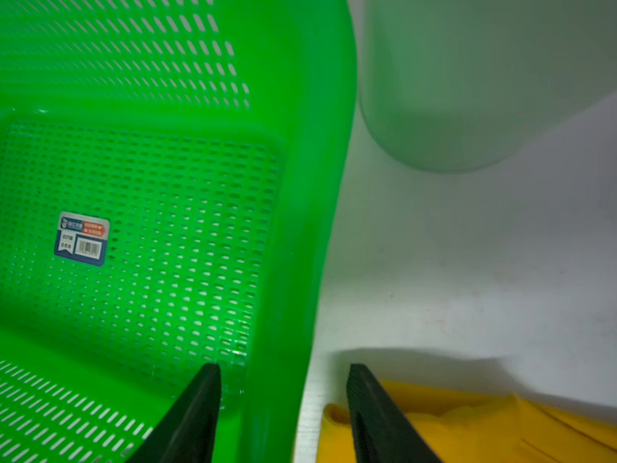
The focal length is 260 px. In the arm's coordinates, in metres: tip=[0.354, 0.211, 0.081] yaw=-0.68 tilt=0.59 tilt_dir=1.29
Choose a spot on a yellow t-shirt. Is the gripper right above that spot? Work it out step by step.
Yellow t-shirt: at (467, 424)
Where the gripper would land: (307, 326)
Offset right in the image: about 0.078 m
Offset up in the image: about -0.032 m
Image right, in the arm's axes = (cos(yaw), sin(yaw)) = (cos(-0.68), sin(-0.68)) = (0.778, -0.629)
Image up, in the arm's axes = (-sin(yaw), cos(yaw)) = (0.629, 0.778)
Move = offset right * image right + offset up * image up = 0.078 * (0.778, -0.629) + (-0.032) * (0.629, 0.778) = (0.041, -0.074) m
New position = tip + move = (0.354, 0.211) + (0.041, -0.074) = (0.395, 0.137) m
Length of the move = sqrt(0.041^2 + (-0.074)^2) = 0.085 m
Lined up (within 0.02 m)? 0.085 >= 0.02, so no
